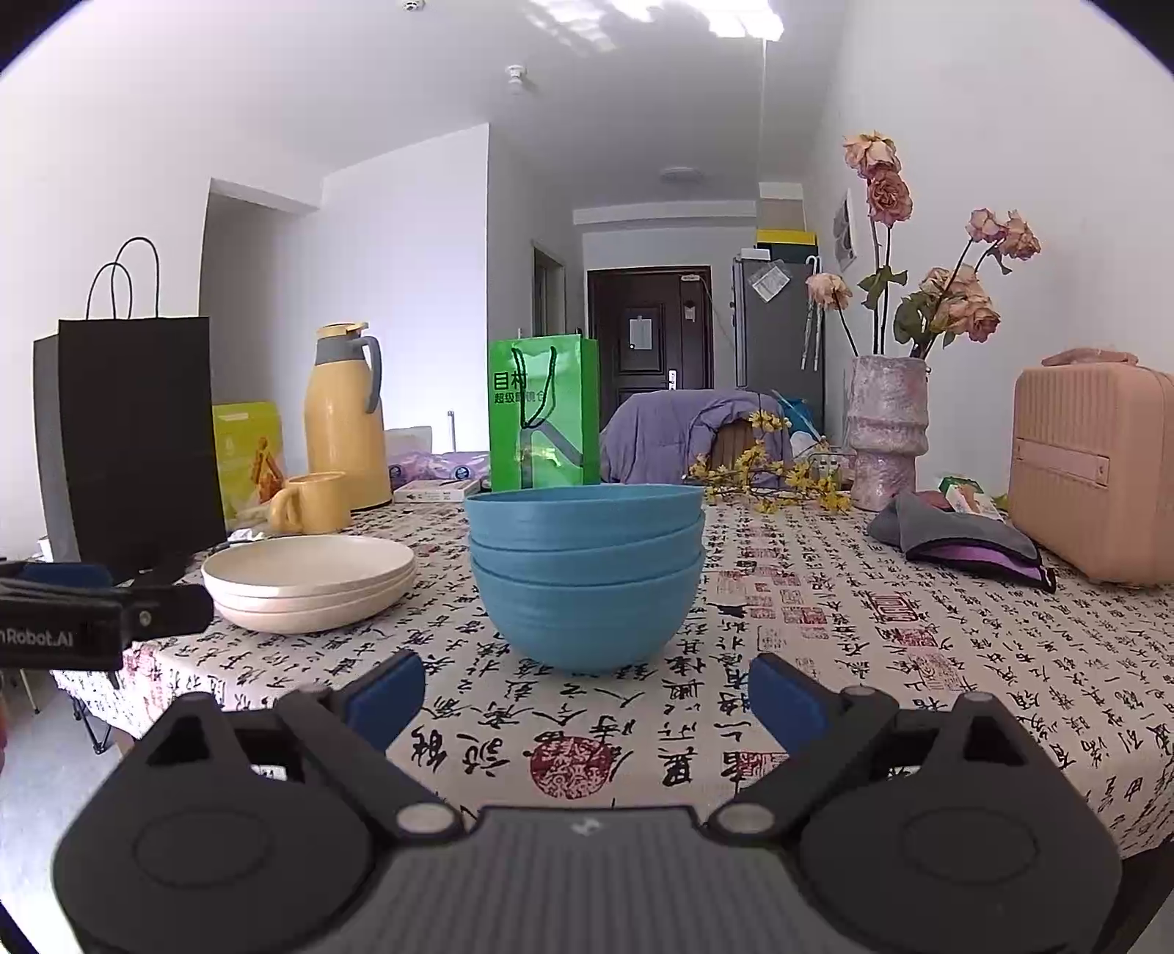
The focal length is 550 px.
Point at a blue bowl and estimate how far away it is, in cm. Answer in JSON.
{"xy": [569, 627], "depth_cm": 29.1}
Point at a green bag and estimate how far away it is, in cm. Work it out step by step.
Pixel: (544, 382)
Opposite edges: (489, 413), (598, 411)
Apparent span = sqrt((598 - 489)^2 + (413 - 411)^2) = 109 px
Physical span: about 18.8 cm
Distance = focal length * physical span / apparent span = 550 * 18.8 / 109 = 94.9 cm
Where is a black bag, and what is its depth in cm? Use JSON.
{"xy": [136, 448], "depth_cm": 50.5}
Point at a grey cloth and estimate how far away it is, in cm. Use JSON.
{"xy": [658, 432], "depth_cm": 152.1}
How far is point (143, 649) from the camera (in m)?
0.336
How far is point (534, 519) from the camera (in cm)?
27.8
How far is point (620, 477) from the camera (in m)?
1.551
